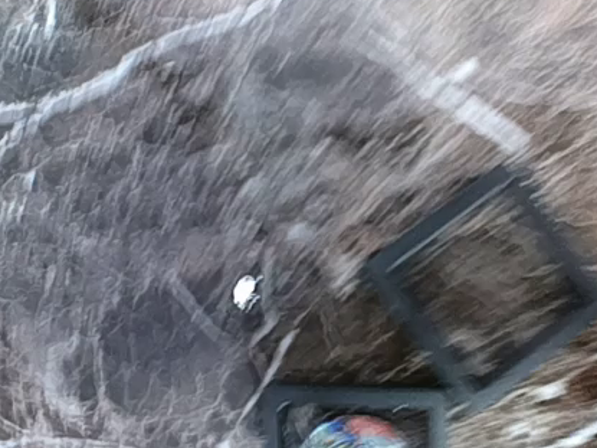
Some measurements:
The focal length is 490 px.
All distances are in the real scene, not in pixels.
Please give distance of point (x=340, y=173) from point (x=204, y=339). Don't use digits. Nine centimetres
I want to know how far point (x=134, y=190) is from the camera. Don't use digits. Twenty-two centimetres
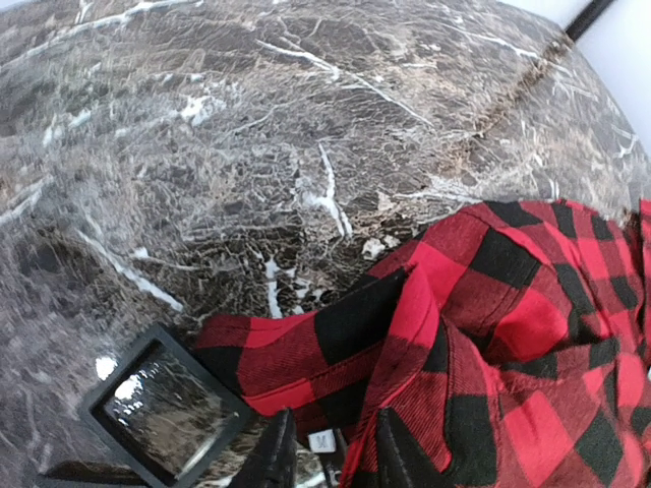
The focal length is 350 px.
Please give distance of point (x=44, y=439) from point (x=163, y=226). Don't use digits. Fifteen centimetres
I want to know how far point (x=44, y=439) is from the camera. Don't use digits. Thirteen centimetres
